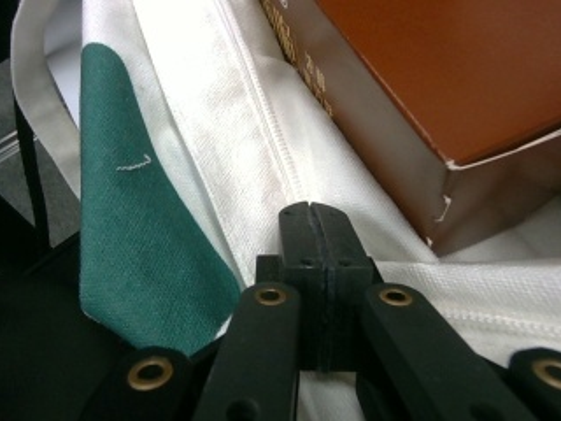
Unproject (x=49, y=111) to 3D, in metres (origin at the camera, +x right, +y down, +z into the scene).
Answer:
(-0.127, -0.055, 0.208)

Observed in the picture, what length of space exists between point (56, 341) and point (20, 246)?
0.230m

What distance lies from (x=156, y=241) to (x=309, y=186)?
6.1 cm

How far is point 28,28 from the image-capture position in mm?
191

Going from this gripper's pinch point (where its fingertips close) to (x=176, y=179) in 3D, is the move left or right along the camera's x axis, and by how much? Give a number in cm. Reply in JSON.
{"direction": "left", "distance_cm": 4.7}

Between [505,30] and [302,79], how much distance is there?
71 mm

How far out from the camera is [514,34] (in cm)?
9.2

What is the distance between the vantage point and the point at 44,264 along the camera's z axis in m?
0.357

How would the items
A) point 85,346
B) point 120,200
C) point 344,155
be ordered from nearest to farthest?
point 344,155
point 120,200
point 85,346

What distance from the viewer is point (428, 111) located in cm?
8.6

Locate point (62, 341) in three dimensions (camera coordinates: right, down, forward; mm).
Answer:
(-118, 70, 203)

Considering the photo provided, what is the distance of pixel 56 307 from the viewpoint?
22.0 cm

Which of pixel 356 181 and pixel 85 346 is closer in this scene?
pixel 356 181

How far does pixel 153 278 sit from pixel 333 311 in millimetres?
72

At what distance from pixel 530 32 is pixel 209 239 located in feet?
0.355

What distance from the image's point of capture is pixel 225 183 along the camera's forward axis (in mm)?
108

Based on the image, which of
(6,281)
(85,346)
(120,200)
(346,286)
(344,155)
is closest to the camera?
(346,286)

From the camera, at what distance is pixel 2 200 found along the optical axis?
35.4 centimetres

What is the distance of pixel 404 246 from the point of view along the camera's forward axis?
0.299 ft

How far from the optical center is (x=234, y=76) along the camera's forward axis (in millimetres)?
132

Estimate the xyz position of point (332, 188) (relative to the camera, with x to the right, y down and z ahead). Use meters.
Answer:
(0.013, -0.006, 0.097)

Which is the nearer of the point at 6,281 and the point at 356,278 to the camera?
the point at 356,278

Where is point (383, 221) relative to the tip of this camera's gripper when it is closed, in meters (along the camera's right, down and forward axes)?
(0.017, -0.004, -0.020)

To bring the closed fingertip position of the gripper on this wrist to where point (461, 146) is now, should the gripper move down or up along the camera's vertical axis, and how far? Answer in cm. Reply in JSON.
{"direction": "up", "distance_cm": 2.0}

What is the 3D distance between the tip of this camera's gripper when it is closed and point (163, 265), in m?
0.051

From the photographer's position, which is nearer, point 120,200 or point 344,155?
point 344,155
